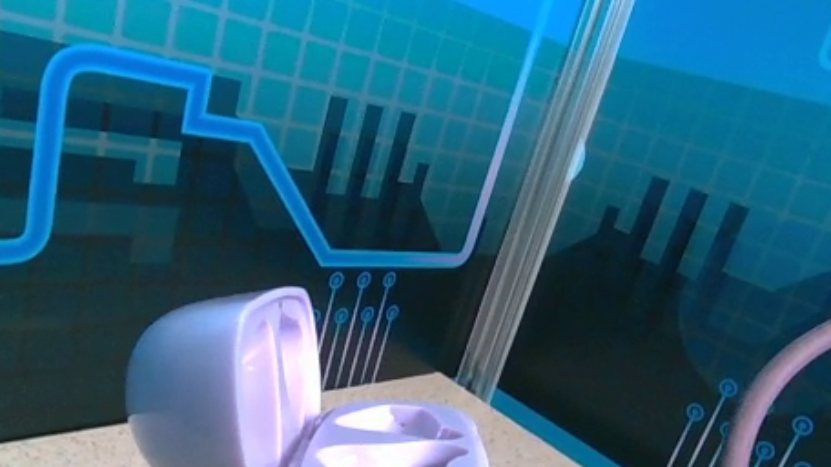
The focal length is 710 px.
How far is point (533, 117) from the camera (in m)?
0.791
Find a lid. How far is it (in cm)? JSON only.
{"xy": [223, 393], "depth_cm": 7.8}
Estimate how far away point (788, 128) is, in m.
0.656
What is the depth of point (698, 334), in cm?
72.5
